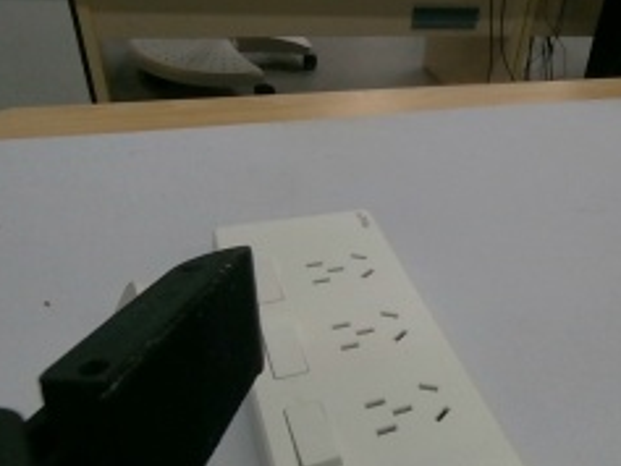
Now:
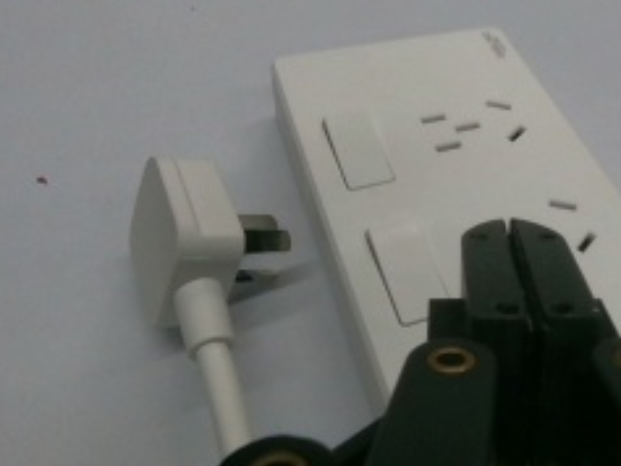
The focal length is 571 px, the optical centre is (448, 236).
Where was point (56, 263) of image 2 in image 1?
[52, 354]
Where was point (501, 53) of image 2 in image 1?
[366, 225]
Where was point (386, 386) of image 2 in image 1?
[261, 411]
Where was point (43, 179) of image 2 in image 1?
[48, 303]
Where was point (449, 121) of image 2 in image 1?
[324, 266]
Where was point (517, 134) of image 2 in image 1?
[368, 274]
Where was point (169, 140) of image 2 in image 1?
[137, 279]
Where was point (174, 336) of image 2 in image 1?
hidden
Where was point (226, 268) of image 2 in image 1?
hidden
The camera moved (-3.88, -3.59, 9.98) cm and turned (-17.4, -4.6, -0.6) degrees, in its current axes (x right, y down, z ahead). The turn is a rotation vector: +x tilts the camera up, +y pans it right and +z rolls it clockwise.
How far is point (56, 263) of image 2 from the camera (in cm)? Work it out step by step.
Same point in image 1: (52, 354)
Lens distortion: small
Without the rotation = (52, 354) rotated by (17.4, 4.6, 0.6) degrees = (121, 174)
Disparity in y = 174 - 263 = -89 px
Pixels from centre = 174 - 236 = -62 px
Depth = (focal length * move down - pixels from centre * move ahead) / disparity = (571 * (-3.59) - (-62) * 9.98) / (-89) = (-2049.89 - (-618.76)) / (-89) = -1431.13 / (-89) = 16.1 cm
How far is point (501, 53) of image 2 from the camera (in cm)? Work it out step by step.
Same point in image 1: (366, 225)
Lens distortion: small
Without the rotation = (366, 225) rotated by (17.4, 4.6, 0.6) degrees = (411, 45)
Disparity in x = 411 - 501 = -90 px
Pixels from centre = 411 - 448 = -37 px
Depth = (focal length * move right - pixels from centre * move ahead) / disparity = (571 * (-3.88) - (-37) * 9.98) / (-90) = (-2215.48 - (-369.26)) / (-90) = -1846.22 / (-90) = 20.5 cm
